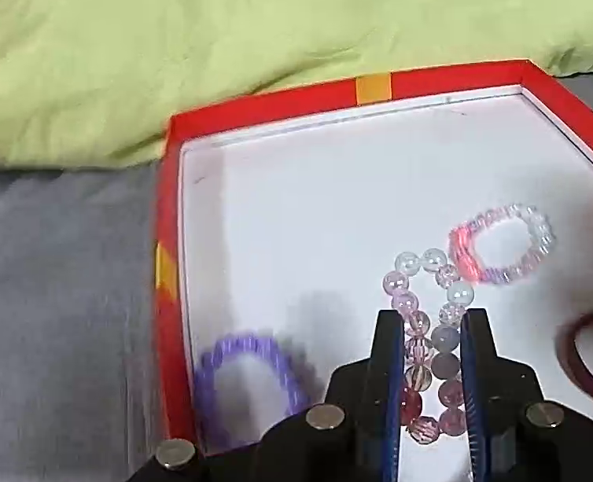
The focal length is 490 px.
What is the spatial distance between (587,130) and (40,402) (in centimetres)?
35.8

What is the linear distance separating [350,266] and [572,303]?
109mm

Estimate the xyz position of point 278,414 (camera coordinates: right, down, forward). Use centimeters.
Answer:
(-1.0, 7.1, 19.1)

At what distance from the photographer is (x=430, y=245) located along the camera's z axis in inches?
9.33

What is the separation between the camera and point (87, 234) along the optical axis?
0.941 feet

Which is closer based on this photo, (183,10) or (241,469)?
(241,469)

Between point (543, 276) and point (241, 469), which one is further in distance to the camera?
point (543, 276)

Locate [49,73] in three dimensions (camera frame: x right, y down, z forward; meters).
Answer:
(-0.171, -0.102, 0.278)

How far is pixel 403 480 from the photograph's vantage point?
16.4cm

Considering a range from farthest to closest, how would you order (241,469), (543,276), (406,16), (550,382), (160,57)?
(406,16)
(160,57)
(543,276)
(550,382)
(241,469)

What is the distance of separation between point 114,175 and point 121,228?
56 mm

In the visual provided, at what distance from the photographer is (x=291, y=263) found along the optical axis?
244 millimetres

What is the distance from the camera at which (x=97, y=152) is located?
1.014 ft

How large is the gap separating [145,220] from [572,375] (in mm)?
249

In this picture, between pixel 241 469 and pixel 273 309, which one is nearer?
pixel 241 469

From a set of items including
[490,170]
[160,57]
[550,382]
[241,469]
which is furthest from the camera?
[160,57]

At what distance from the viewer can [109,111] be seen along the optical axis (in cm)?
29.6

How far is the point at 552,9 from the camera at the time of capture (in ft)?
1.039

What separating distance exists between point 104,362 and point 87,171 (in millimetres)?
159

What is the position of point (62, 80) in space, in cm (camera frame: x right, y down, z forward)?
(-16.1, -9.8, 28.1)

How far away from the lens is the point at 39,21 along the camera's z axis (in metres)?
0.306

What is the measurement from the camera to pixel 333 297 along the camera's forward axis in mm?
226

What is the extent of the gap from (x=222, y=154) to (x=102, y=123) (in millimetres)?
86
